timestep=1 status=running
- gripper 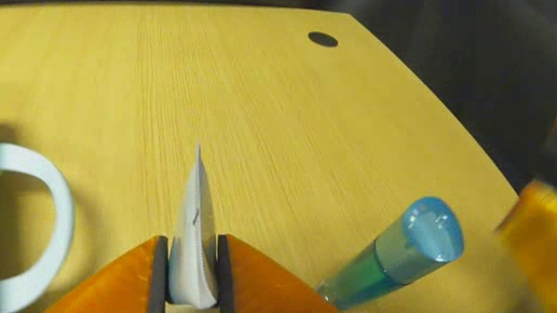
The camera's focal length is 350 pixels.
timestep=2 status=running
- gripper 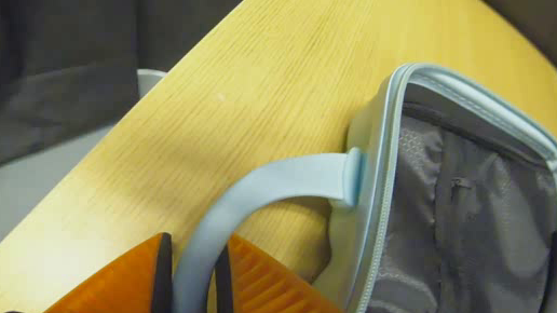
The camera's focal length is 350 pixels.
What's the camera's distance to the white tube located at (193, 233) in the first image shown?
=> 11.4 cm
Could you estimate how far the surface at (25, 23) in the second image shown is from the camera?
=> 45.7 cm
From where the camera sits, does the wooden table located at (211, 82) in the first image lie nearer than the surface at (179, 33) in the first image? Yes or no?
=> yes
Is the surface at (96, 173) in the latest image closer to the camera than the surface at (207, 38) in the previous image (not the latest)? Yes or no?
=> yes
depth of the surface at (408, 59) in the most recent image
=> 32.1 cm
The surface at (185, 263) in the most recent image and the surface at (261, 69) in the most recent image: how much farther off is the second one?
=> 11.6 cm
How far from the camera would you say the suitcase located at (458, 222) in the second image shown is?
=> 20.7 cm
